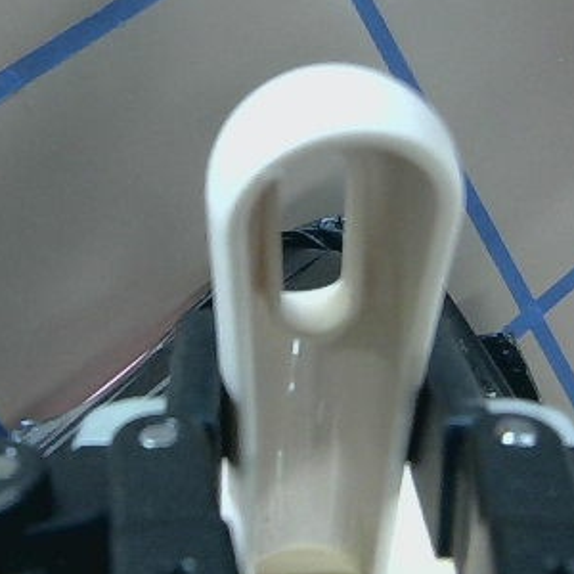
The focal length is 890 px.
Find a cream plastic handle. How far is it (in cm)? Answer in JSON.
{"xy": [322, 368], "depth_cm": 15.3}
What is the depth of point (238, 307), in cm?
12.4
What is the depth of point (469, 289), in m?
0.461
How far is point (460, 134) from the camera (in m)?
0.455
